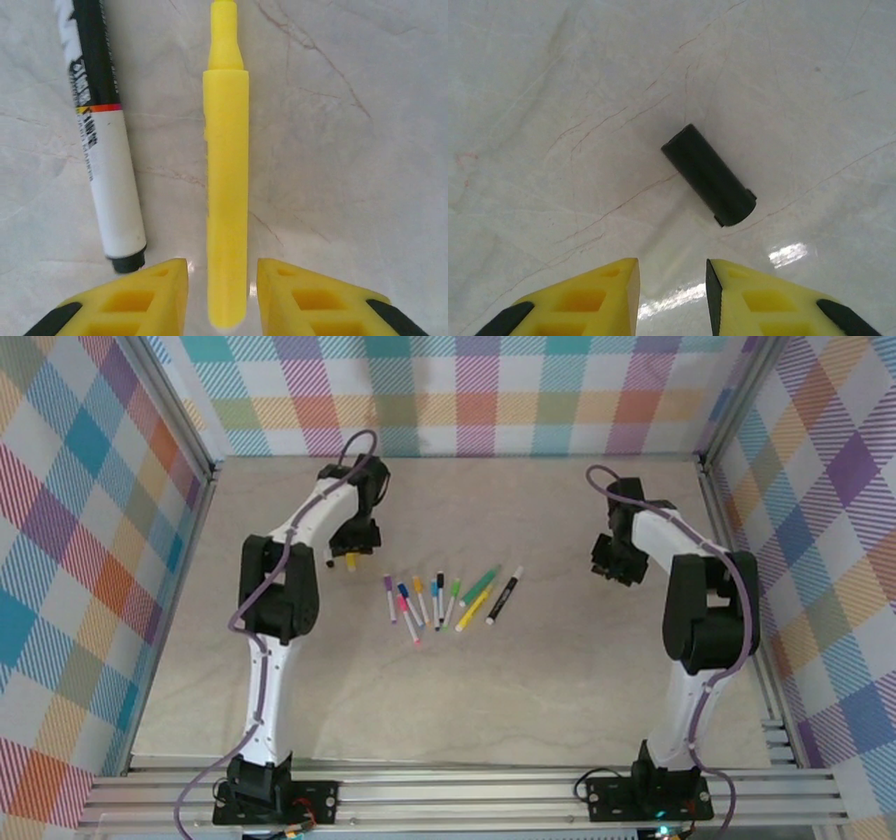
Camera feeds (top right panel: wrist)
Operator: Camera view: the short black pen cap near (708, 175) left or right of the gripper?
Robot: From what I can see, right.
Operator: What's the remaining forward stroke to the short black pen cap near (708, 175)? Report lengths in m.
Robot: The short black pen cap near (708, 175) is 0.017 m ahead.
